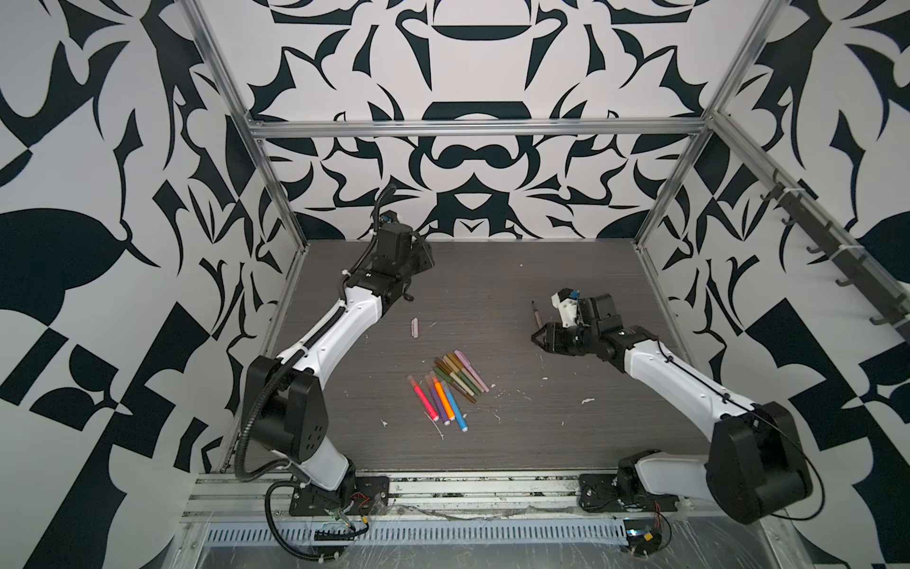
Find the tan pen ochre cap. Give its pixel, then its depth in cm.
(449, 354), 95.5 cm
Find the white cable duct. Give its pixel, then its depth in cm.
(462, 530), 71.3 cm
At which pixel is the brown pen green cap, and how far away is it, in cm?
(445, 377), 91.5 cm
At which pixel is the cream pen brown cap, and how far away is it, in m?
(438, 361), 0.943 m
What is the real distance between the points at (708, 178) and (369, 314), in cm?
97.8
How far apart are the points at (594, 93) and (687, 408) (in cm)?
75.5
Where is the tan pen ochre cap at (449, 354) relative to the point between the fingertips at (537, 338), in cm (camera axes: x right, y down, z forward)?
-21.7, 5.6, 8.5
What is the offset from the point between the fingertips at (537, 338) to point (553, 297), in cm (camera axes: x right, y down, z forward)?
2.9, -10.2, -3.3
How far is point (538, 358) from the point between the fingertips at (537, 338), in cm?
11.3
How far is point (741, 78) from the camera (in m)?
0.845
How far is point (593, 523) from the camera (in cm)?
72.1
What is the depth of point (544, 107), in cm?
93.5
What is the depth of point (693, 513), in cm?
73.0
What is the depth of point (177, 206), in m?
0.736
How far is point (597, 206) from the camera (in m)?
1.179
